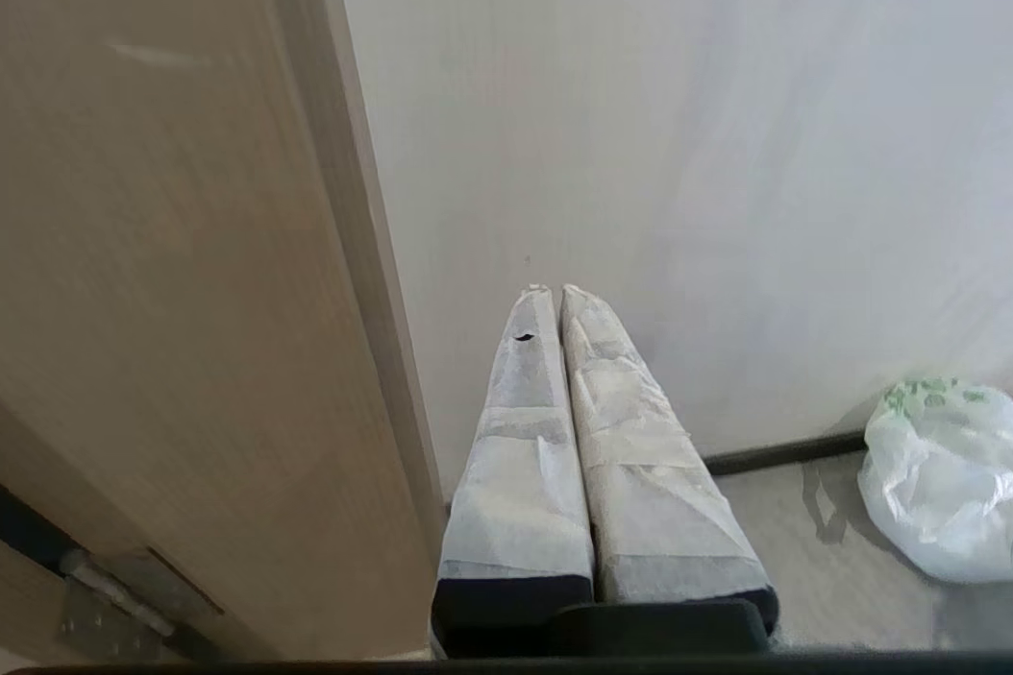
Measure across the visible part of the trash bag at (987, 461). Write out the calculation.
Actual size ≈ 22.2 cm
Opposite edges: (987, 387), (987, 581)
Apparent size = 581 − 387 = 194 px
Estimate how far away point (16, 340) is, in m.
0.263
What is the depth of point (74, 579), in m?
0.425
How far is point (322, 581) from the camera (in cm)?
51.1
